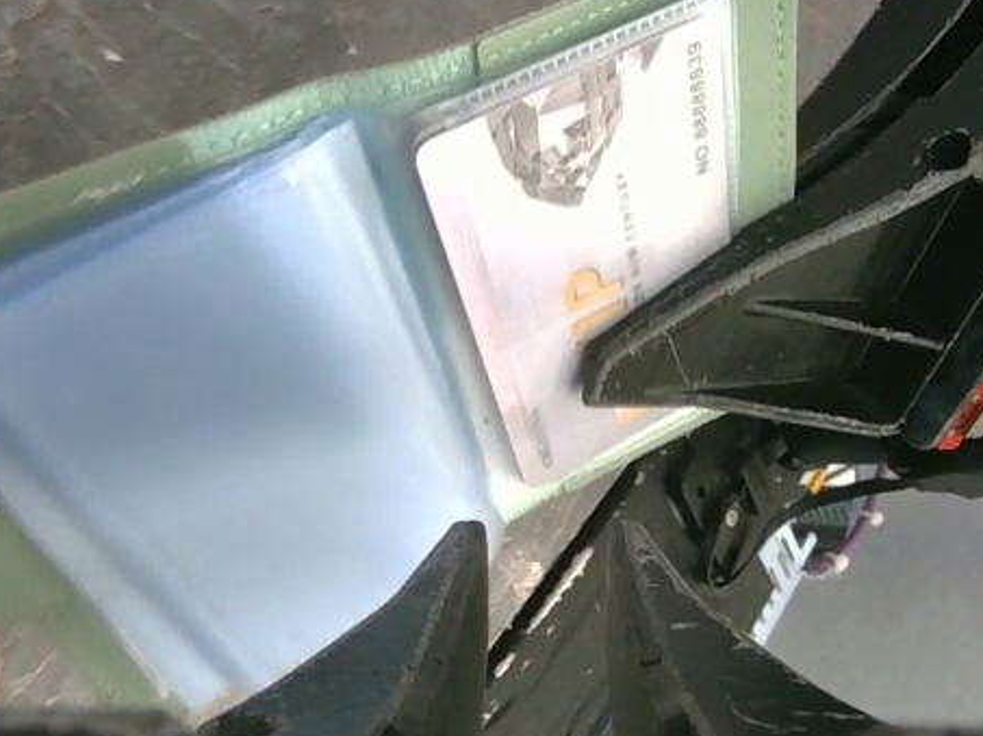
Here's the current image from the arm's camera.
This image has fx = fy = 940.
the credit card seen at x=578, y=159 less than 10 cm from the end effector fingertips yes
